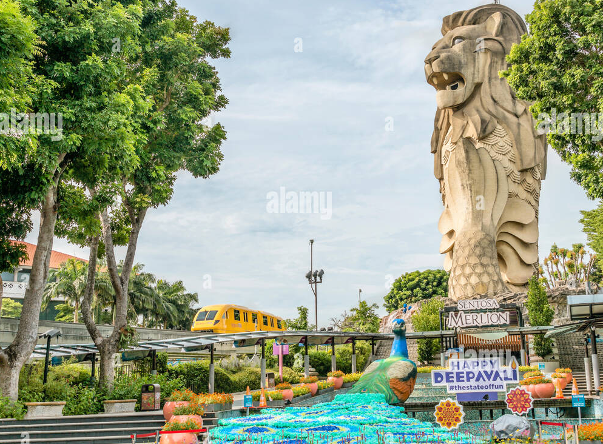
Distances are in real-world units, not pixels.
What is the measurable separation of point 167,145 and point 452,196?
2825 cm

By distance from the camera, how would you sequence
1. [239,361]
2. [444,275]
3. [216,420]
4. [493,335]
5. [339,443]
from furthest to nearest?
[444,275]
[239,361]
[493,335]
[216,420]
[339,443]

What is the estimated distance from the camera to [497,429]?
8.68m

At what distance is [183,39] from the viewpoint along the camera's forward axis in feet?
70.0

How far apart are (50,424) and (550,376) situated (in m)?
18.4

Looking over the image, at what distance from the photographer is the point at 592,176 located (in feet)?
60.9

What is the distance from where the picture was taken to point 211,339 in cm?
1825

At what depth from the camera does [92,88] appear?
1625 centimetres

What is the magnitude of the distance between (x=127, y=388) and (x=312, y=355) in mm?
16376

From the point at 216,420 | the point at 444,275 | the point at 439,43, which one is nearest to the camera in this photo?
the point at 216,420

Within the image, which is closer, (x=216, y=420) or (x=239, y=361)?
(x=216, y=420)

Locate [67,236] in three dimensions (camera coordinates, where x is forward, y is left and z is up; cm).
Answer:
(2086, 911, -58)

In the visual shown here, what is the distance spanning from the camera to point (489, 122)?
142 ft

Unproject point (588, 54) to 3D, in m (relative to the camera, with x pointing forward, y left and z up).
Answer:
(19.39, -10.27, 5.99)

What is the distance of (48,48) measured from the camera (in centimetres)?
1637

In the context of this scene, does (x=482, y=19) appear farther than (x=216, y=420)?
Yes

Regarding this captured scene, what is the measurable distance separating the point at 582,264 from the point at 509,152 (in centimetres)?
2706

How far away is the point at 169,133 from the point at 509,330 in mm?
17493

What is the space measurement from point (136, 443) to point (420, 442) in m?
7.64

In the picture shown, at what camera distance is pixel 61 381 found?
18.9 metres

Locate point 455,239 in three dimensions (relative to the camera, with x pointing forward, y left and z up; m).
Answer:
(42.32, -12.08, -1.37)

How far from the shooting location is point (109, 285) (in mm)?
42534

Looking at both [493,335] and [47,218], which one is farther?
[493,335]
